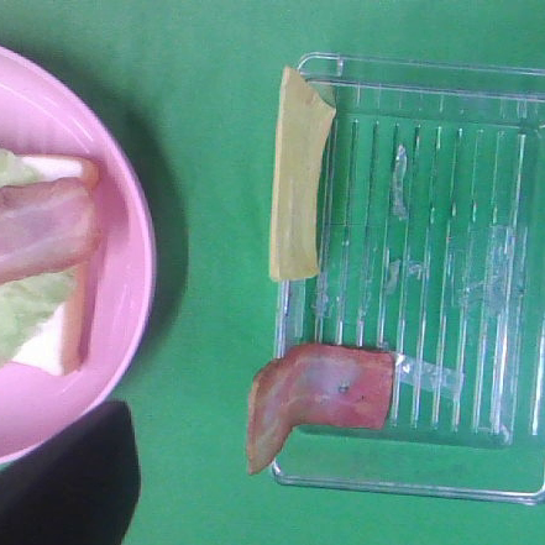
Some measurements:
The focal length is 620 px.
Where's the bread slice at pixel x=53, y=351 relative to the claw, left or right? Tell me briefly.
Left for the bread slice at pixel x=53, y=351.
left or right for the cheese slice at pixel x=305, y=116
Answer in a sentence.
Pretty sure it's left.
Could you tell me how far to the left or right the tray at pixel x=451, y=190 is from the fingers? Round it. Tell me briefly.
Looks like 2 inches to the right.
Would a move to the left bring the gripper in line with the bacon at pixel x=31, y=229? Reply YES or NO.
YES.
Robot, how far forward along the gripper's axis is the bread slice at pixel x=53, y=351 from your fingertips? Round it. Tell me briefly.
Approx. 7 inches.
